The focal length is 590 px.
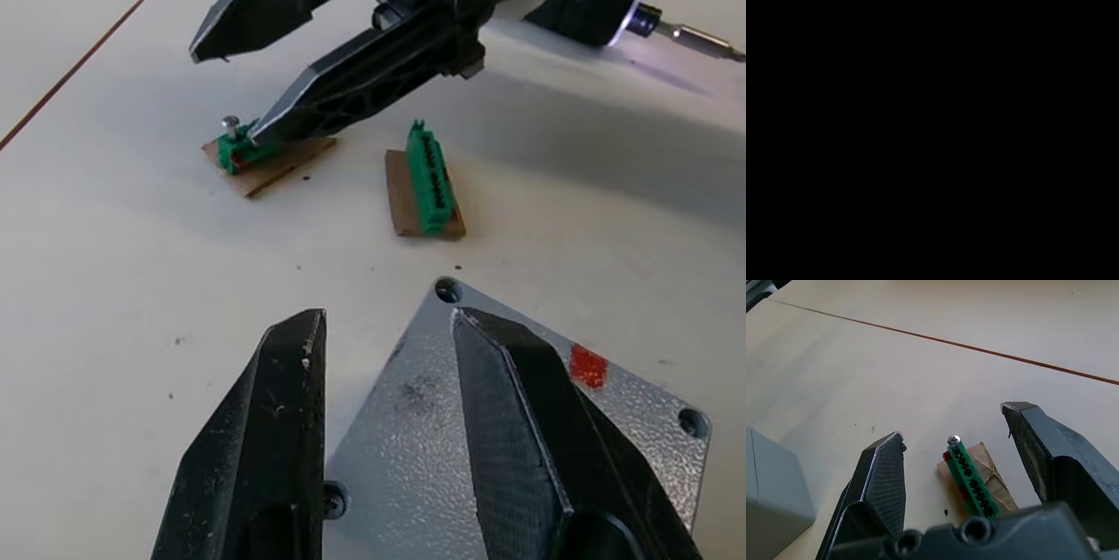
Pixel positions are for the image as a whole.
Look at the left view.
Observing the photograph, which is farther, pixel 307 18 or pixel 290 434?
pixel 307 18

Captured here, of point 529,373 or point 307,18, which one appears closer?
point 529,373

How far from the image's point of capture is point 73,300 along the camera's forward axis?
183 mm

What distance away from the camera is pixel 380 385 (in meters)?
0.137

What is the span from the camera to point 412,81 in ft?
0.693

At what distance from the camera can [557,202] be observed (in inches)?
10.04

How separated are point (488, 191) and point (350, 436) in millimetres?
152

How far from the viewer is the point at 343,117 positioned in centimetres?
21.1

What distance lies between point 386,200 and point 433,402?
0.115m

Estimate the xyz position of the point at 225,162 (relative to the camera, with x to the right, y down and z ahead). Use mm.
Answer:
(-55, -44, 216)

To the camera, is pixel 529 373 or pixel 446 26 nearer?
pixel 529 373

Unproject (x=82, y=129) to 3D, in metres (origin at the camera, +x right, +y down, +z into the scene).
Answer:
(-0.115, -0.060, 0.225)

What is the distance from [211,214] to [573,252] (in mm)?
142

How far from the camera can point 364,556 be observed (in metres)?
0.116

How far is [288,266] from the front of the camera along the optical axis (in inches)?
8.23

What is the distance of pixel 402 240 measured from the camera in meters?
0.226

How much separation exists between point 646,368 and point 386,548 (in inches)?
5.43
